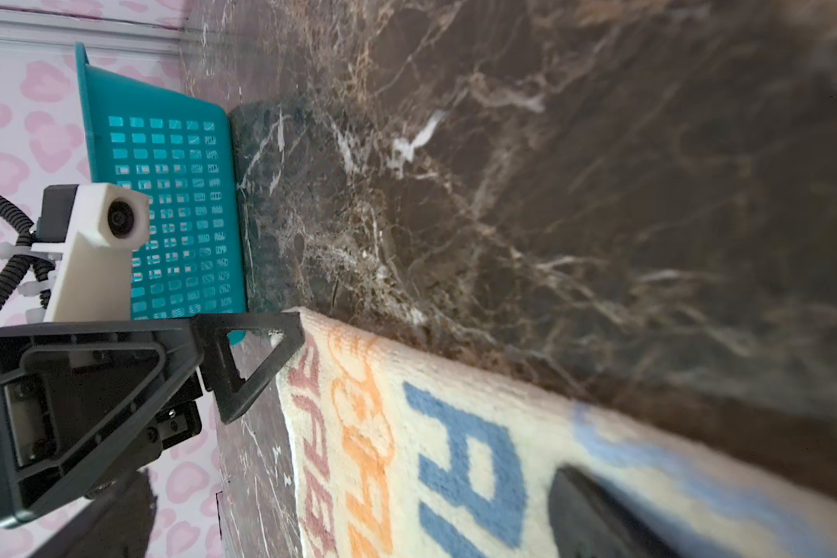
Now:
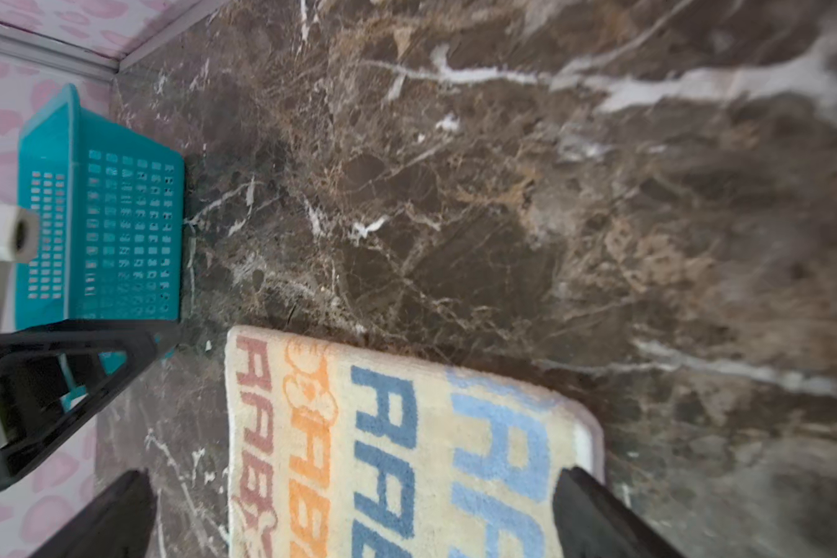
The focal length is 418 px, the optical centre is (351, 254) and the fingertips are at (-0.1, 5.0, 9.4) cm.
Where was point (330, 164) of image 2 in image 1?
[354, 53]
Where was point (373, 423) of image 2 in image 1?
[440, 476]
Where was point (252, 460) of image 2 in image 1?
[313, 481]
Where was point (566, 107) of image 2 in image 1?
out of view
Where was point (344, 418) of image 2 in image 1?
[402, 457]
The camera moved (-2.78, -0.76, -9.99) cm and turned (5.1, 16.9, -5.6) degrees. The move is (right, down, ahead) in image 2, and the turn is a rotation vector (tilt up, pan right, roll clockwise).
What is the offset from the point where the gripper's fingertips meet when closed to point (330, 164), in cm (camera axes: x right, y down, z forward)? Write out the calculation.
In image 1: (354, 53)
Lens distortion: small
With the camera's turn undone = (354, 53) rotated by (-5.1, -16.9, 5.6) degrees = (248, 86)
Parallax in x = 248 − 330 = -82 px
Pixels from centre = 248 − 351 = -103 px
Depth = (focal length × move right − pixels from centre × move ahead) / parallax = (418 × (-2.78) − (-103) × (-9.99)) / (-82) = (-1162.04 − 1028.97) / (-82) = -2191.01 / (-82) = 26.7 cm
Right of the camera ≈ -1.3 cm
Down from the camera ≈ -5.4 cm
Offset = (right, down, depth) − fingertips = (-1.3, -5.4, 26.7) − (-0.1, 5.0, 9.4) = (-1.2, -10.4, 17.3) cm
Between the fingers? no
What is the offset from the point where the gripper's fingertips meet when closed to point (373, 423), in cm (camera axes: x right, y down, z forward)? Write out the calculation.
In image 1: (440, 476)
Lens distortion: small
With the camera's turn undone = (440, 476) rotated by (-5.1, -16.9, 5.6) degrees = (292, 525)
Parallax in y = 525 − 423 = 102 px
Pixels from centre = 525 − 254 = 271 px
Depth = (focal length × move down − pixels from centre × move ahead) / parallax = (418 × (-0.76) − 271 × (-9.99)) / 102 = (-317.68 − (-2707.29)) / 102 = 2389.61 / 102 = 23.4 cm
Right of the camera ≈ 1.2 cm
Down from the camera ≈ 8.9 cm
Offset = (right, down, depth) − fingertips = (1.2, 8.9, 23.4) − (-0.1, 5.0, 9.4) = (1.3, 3.9, 14.0) cm
Between the fingers? no
